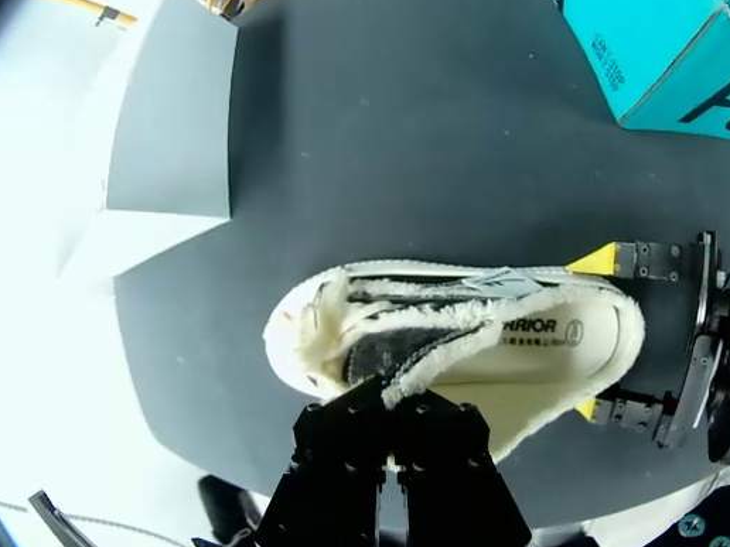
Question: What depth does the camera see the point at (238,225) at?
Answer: 281 millimetres

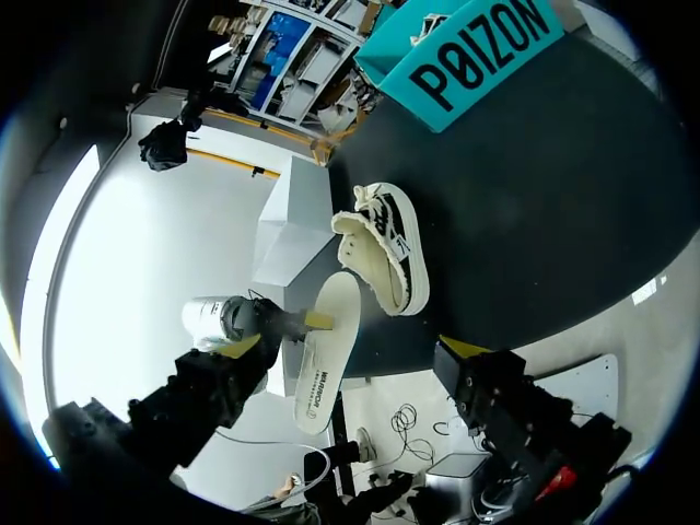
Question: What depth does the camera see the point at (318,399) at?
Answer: 257 millimetres

